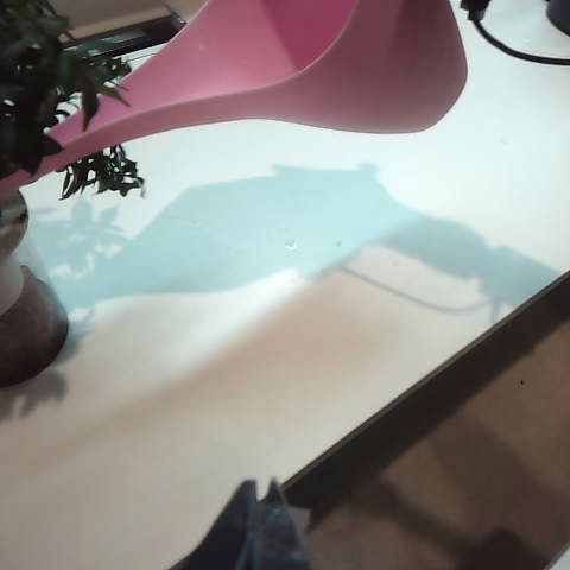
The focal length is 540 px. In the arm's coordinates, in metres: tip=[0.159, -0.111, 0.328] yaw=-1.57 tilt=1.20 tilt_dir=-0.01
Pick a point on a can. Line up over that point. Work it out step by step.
Can: pixel (317, 71)
Where the gripper would land: below the image
Error right in the image ≈ 0.010 m
Error up in the image ≈ 0.274 m
Image right, in the arm's axes = (cos(yaw), sin(yaw)) = (cos(-1.57), sin(-1.57)) = (0.001, -1.000)
Image up, in the arm's axes = (-sin(yaw), cos(yaw)) = (1.000, 0.001)
Move = error right · image right + error up · image up = 0.010 · (0.001, -1.000) + 0.274 · (1.000, 0.001) = (0.274, -0.010) m
Target = tip + move = (0.159, -0.111) + (0.274, -0.010) = (0.433, -0.121) m
Length of the move = √(0.274² + (-0.010)²) = 0.274 m
Lined up already (within 0.02 m)? 0.274 ≥ 0.02, so no
